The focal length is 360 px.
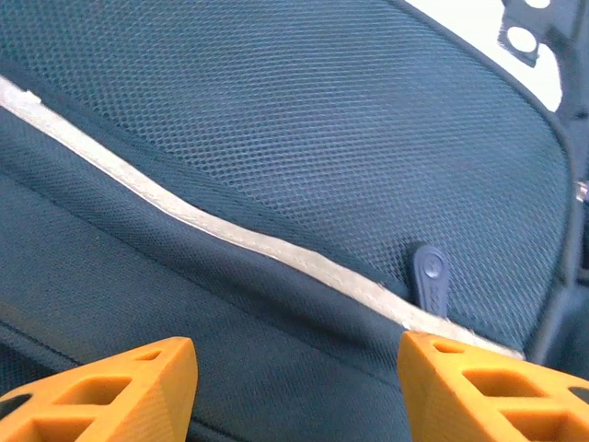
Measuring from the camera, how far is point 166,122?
110mm

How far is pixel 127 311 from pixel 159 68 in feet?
0.248

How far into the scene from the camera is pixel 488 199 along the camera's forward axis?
0.435 ft

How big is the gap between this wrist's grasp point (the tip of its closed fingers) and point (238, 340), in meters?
0.022

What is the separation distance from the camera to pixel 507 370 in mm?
70

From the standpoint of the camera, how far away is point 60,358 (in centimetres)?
9.5

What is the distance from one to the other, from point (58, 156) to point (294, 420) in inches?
4.06

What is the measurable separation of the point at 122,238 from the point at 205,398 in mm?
52

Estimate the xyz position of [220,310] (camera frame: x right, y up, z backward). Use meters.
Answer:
(-0.021, -0.027, -0.108)

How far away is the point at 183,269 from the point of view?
10.7cm

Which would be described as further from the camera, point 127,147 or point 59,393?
point 127,147

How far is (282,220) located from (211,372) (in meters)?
0.049

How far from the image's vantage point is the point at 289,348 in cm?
11.0

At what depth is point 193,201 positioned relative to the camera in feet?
0.355

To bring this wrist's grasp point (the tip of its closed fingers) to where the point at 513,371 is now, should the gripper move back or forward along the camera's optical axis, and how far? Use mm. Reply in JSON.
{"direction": "back", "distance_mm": 23}

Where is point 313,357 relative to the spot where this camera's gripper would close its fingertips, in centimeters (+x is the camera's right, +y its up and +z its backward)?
(0.5, -0.8, -1.8)

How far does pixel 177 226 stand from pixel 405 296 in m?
0.074

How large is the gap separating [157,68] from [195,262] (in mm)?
63

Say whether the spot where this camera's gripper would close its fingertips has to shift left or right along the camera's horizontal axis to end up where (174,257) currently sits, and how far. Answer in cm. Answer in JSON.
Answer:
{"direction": "left", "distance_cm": 3.6}

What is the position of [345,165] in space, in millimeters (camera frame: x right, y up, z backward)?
(18, 18, -120)

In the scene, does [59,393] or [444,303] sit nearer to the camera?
[59,393]

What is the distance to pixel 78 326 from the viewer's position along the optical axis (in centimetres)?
9.8

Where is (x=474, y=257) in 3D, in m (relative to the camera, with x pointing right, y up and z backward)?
(0.063, -0.013, -0.124)

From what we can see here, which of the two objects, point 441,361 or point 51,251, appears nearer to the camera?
point 441,361

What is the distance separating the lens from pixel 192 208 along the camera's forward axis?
0.355 feet
